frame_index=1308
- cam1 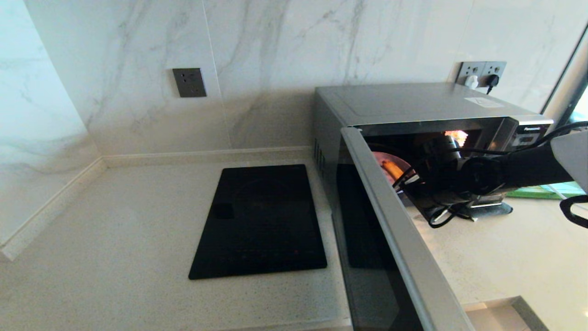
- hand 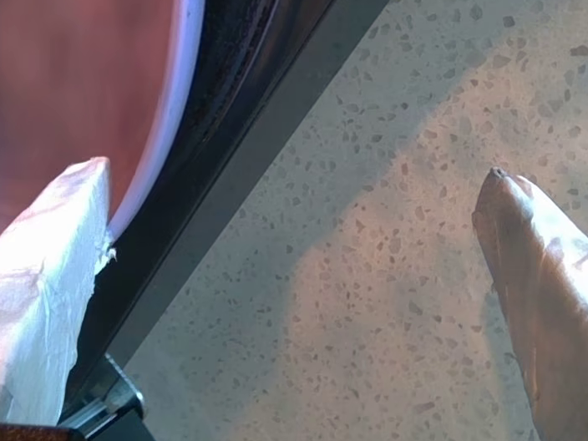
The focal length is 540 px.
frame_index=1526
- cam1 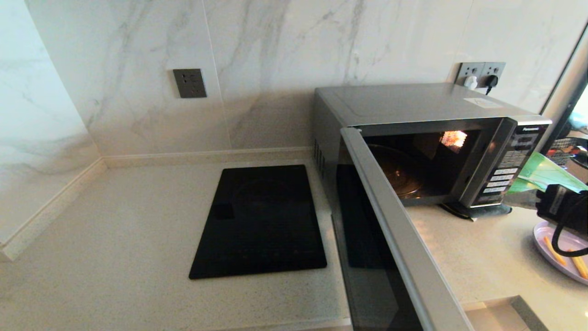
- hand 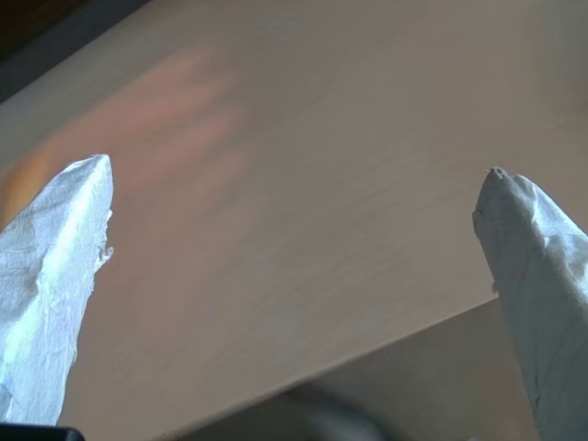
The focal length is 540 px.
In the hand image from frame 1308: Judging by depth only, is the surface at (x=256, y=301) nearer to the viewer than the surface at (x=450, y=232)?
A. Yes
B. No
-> B
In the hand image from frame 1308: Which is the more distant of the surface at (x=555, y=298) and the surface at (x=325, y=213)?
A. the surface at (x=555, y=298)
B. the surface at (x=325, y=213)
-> B
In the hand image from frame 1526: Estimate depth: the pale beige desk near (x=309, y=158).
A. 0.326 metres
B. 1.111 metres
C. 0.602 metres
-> A
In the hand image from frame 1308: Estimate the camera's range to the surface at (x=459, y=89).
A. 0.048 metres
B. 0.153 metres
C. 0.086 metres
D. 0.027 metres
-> B
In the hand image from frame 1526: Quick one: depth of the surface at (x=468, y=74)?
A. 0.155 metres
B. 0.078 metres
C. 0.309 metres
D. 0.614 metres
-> C
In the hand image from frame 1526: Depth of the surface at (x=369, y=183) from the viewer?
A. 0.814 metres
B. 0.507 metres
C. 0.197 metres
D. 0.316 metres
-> D
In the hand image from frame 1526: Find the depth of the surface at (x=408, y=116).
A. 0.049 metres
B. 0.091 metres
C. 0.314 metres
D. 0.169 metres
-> C
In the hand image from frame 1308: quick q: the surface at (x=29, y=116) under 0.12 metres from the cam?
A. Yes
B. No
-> B
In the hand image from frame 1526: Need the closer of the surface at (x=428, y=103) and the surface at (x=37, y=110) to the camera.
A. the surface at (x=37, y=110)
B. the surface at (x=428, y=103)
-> B
